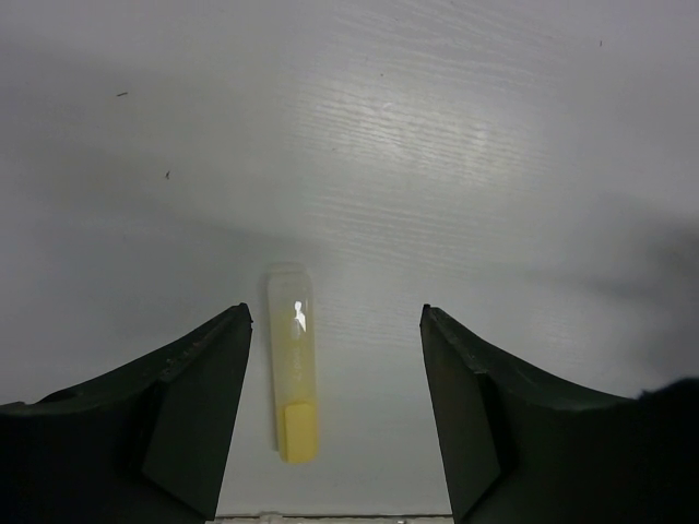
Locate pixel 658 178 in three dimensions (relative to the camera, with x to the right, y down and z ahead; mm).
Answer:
(190, -52, 264)

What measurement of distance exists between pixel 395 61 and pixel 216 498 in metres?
0.199

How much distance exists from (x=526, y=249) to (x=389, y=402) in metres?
0.127

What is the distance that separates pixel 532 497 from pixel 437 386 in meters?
0.060

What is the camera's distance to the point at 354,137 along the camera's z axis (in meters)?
0.218

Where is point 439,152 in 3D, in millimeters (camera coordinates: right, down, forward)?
(46, -59, 229)

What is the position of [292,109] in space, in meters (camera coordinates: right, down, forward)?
(-0.030, -0.074, 0.208)

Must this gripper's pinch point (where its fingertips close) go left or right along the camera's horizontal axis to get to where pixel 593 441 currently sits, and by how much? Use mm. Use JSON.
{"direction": "right", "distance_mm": 35}

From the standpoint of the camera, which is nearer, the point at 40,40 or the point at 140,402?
the point at 140,402

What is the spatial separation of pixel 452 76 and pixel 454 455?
0.184 meters

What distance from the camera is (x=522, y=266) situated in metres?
0.261

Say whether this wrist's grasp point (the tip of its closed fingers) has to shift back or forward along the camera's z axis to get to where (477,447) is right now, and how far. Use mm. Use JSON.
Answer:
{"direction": "back", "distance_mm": 63}

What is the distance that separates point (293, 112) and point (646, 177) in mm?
218

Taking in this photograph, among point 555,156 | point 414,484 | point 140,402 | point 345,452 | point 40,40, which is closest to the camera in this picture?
point 140,402

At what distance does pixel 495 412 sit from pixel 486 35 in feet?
0.672

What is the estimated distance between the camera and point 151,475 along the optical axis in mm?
78

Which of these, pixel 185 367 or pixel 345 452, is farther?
pixel 345 452

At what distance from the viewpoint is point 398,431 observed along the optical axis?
27.8 centimetres

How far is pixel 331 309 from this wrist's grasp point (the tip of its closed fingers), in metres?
0.094

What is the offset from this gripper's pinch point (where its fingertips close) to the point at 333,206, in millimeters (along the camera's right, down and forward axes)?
(-4, -48, 77)

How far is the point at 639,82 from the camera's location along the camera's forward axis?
0.242 meters

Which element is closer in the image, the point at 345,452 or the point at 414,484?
the point at 345,452

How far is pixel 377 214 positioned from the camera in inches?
9.14

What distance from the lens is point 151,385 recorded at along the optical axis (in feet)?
0.267

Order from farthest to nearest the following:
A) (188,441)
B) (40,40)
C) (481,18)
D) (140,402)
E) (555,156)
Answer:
(555,156), (481,18), (40,40), (188,441), (140,402)

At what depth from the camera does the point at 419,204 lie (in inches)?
9.27

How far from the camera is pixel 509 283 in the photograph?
0.862ft
